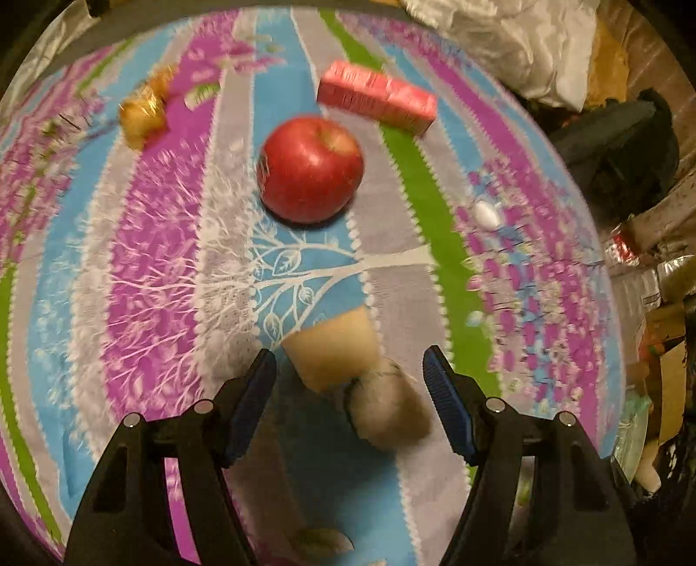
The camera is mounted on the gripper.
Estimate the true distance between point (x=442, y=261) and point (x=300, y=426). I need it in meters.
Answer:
0.165 m
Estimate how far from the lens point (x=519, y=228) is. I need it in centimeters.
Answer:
25.5 cm
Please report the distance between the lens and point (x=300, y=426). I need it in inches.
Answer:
5.8 in
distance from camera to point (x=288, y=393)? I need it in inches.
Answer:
5.9 in
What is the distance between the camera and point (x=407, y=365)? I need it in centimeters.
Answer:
17.8 cm
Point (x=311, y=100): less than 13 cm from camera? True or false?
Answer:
False
